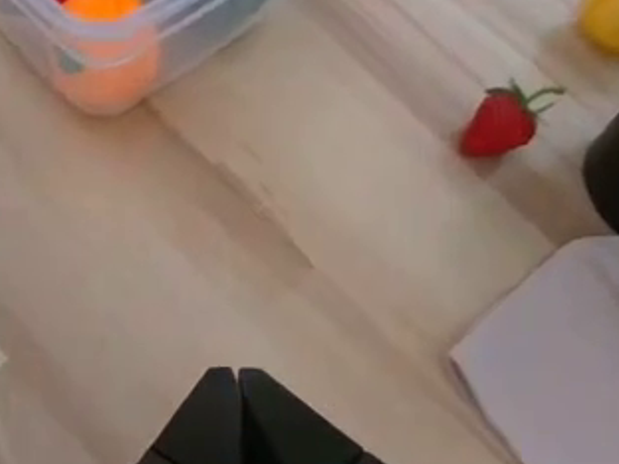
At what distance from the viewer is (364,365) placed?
309mm

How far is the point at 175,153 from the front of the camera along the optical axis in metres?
0.329

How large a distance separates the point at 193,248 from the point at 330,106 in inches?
4.66

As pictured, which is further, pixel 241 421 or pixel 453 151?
pixel 453 151

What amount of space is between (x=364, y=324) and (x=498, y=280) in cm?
7.9

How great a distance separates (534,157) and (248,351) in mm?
205

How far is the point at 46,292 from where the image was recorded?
0.278 m

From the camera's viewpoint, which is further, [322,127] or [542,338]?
[322,127]

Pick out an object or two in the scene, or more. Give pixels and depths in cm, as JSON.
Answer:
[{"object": "strawberry", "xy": [502, 119], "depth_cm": 36.7}]

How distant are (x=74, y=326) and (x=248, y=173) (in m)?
0.120

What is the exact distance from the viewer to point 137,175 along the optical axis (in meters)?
0.318

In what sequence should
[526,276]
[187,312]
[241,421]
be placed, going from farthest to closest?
[526,276] > [187,312] > [241,421]

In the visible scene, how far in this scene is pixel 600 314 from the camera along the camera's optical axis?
353mm

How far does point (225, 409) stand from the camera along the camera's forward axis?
84 millimetres

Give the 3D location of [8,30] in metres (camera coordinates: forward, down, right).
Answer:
(0.313, -0.104, -0.153)

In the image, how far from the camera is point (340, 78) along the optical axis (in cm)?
38.1

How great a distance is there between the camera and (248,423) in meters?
0.085

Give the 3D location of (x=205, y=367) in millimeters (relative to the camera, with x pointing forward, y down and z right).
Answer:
(286, 62, -47)
